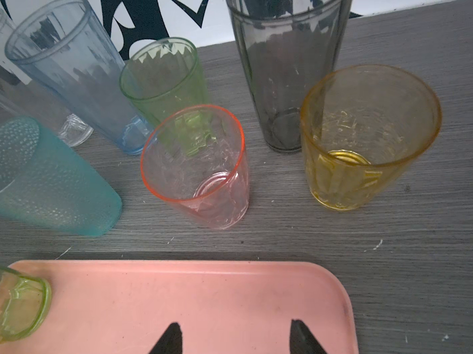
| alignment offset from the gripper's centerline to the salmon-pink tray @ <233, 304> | Left: 0.1cm, then down: 8.0cm. |
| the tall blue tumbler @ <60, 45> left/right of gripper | Left. |
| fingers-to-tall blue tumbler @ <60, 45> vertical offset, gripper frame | Up: 11.3cm. |
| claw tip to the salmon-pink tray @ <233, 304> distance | 11.4cm. |
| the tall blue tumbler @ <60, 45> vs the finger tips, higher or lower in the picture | Higher. |
